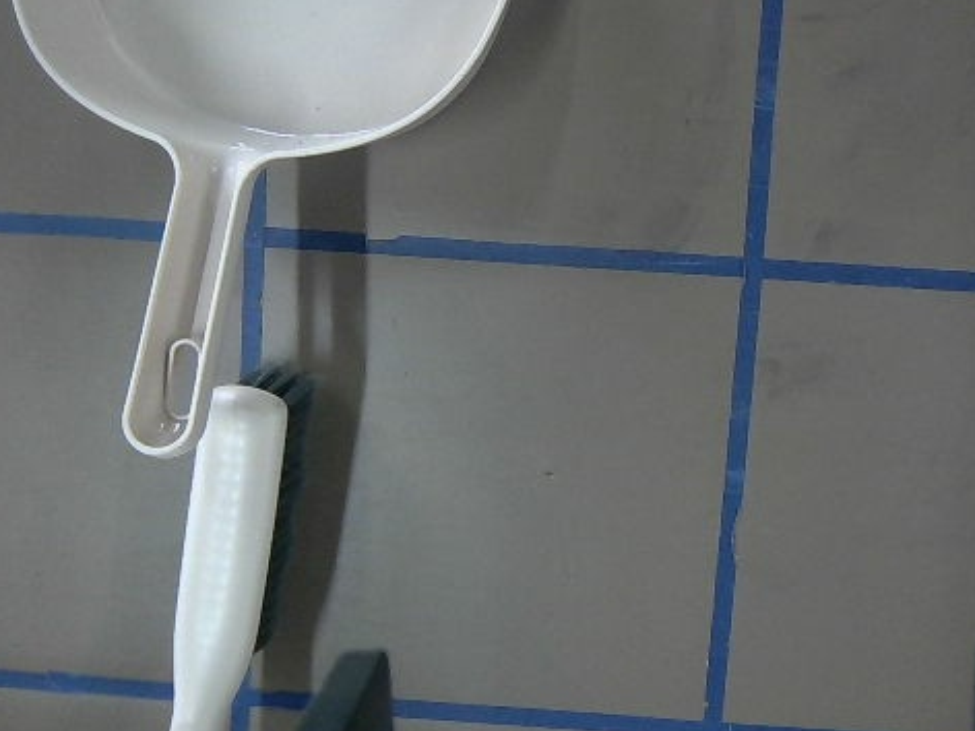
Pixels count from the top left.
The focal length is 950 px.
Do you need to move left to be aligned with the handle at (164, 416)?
yes
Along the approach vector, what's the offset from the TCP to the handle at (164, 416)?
10.1 in
